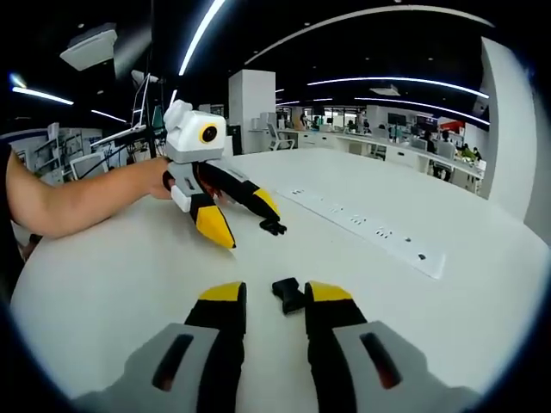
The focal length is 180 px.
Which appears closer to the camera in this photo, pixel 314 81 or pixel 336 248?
pixel 336 248

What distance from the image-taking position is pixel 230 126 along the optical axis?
15.023ft

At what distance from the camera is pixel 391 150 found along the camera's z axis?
5.598 feet

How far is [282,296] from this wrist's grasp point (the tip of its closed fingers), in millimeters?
15

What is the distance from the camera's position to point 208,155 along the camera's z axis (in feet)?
0.693

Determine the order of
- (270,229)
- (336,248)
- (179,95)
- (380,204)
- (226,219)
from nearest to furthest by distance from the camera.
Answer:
(336,248) → (270,229) → (226,219) → (380,204) → (179,95)

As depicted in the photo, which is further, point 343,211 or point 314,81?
point 314,81

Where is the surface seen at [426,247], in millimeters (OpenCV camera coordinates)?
(188, 52, 161)

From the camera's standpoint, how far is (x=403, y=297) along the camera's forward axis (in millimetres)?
110

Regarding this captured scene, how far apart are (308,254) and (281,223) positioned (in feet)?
0.220

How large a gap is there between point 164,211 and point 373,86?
5.786m

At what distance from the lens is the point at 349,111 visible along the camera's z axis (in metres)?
4.453

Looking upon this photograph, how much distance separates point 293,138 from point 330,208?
10.822ft

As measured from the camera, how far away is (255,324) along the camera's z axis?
0.105m

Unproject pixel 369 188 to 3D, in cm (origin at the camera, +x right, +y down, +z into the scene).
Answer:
(20.3, -3.7, 34.9)

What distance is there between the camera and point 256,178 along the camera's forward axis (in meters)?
0.409

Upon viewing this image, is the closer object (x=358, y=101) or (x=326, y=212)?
(x=326, y=212)

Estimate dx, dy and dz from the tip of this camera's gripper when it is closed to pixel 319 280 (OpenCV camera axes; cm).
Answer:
(2.7, 0.9, 1.4)

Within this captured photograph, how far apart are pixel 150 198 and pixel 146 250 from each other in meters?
0.200

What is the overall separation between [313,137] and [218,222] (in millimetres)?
2823

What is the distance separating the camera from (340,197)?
0.304 m

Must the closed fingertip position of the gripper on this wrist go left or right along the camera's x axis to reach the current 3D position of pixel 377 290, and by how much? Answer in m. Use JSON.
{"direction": "right", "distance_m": 0.075}

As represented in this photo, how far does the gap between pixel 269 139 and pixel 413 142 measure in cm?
309.9

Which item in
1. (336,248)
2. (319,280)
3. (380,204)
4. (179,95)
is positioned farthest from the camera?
(179,95)

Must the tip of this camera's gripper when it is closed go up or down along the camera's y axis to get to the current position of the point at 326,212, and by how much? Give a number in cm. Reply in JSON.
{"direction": "up", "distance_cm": 4.5}

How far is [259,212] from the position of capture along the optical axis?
240 mm

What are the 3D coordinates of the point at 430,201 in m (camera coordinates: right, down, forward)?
(0.331, -0.007, 0.281)
